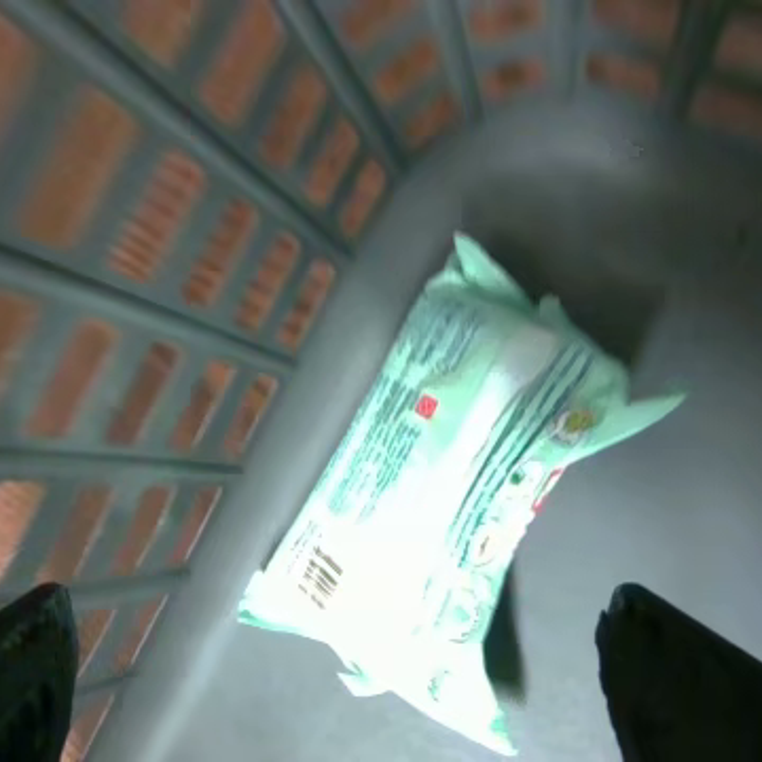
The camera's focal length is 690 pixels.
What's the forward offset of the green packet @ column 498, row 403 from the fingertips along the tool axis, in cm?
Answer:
about 8.3 cm
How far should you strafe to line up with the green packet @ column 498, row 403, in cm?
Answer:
right: 4.3 cm
